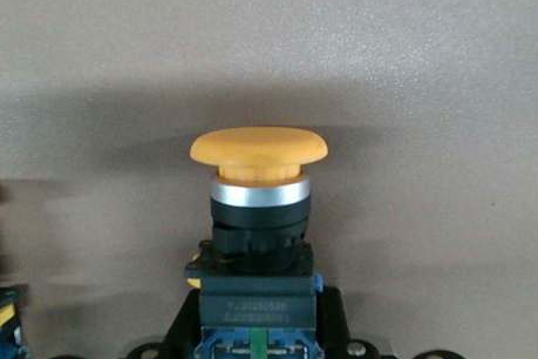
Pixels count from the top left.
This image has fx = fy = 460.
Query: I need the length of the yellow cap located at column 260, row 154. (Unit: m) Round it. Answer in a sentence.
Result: It's about 0.04 metres long.
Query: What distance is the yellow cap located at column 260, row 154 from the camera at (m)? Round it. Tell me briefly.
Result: Looks like 0.12 metres.
